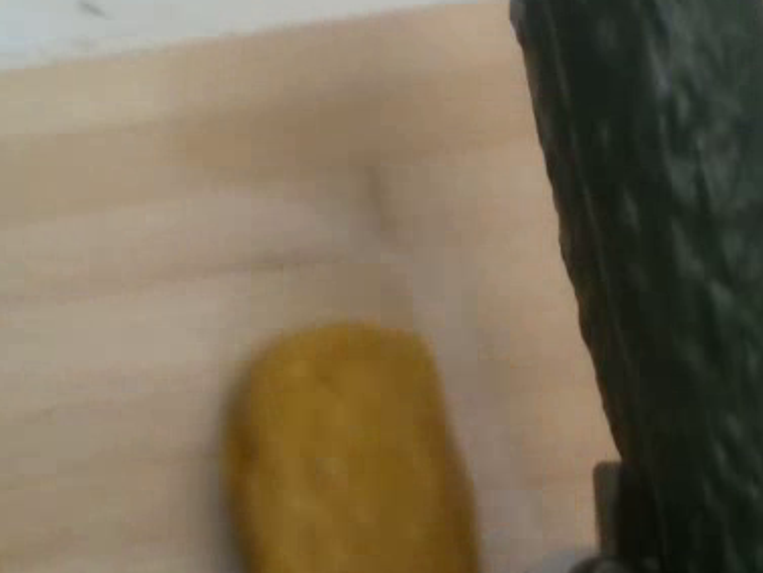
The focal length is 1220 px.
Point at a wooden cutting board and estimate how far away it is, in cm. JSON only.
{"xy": [94, 231], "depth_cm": 34.3}
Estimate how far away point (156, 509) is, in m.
0.330
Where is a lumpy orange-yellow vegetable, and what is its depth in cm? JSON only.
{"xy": [345, 474], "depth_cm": 28.2}
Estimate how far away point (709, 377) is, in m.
0.152
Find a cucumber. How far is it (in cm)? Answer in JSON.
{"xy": [638, 5], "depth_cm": 14.3}
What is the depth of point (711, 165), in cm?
14.8
